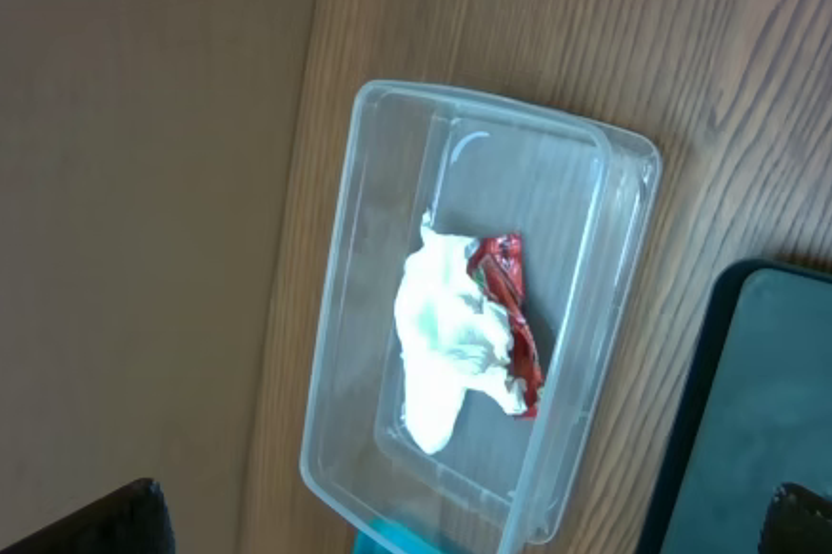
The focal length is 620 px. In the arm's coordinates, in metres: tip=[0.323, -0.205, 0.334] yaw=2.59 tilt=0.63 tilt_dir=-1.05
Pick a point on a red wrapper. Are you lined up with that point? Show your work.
Red wrapper: pixel (495, 263)
Going straight down, the gripper lands at: (765, 281)
Error right in the picture ≈ -0.184 m
Error up in the picture ≈ 0.001 m
Picture right, in the arm's axes = (cos(yaw), sin(yaw)) = (cos(2.59), sin(2.59)) = (-0.852, 0.524)
Picture up, in the arm's axes = (-sin(yaw), cos(yaw)) = (-0.524, -0.852)
Move = error right · picture right + error up · picture up = -0.184 · (-0.852, 0.524) + 0.001 · (-0.524, -0.852) = (0.156, -0.097) m
New position = tip + move = (0.323, -0.205) + (0.156, -0.097) = (0.479, -0.302) m
Length of the move = √(0.156² + (-0.097)²) = 0.184 m
Lined up (within 0.02 m)? 0.184 ≥ 0.02, so no
